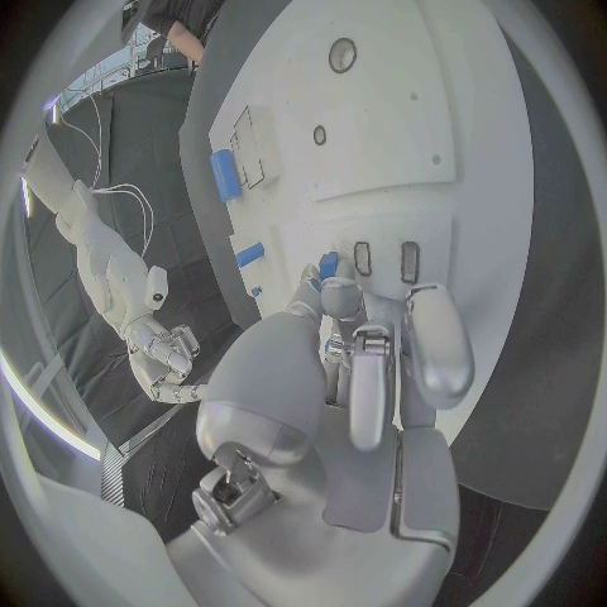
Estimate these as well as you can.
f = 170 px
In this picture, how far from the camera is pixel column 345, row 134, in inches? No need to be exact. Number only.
4

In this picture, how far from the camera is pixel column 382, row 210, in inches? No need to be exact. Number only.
4

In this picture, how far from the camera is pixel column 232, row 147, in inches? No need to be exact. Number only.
7

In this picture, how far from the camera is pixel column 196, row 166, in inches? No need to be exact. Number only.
13

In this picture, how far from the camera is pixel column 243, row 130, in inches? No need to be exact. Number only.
6

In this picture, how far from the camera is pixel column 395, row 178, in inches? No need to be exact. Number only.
3

